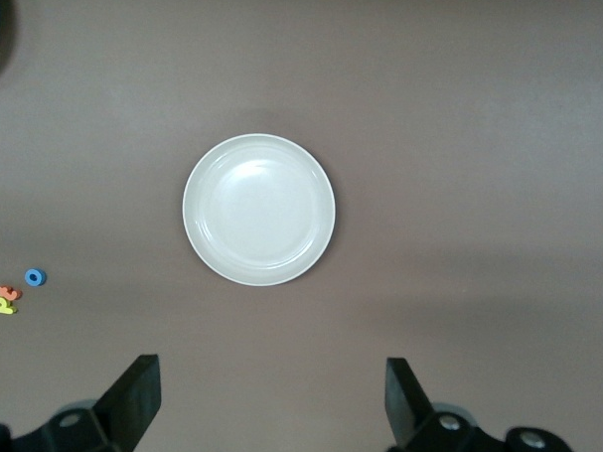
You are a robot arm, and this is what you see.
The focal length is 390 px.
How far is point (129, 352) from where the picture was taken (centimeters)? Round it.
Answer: roughly 57cm
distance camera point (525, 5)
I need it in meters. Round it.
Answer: roughly 0.47m
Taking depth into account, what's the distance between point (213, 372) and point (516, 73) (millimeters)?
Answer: roughly 577mm
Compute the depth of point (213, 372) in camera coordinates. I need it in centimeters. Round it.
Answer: roughly 56cm
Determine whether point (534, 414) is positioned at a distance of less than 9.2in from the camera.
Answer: no
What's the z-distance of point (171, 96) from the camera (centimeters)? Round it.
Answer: roughly 51cm
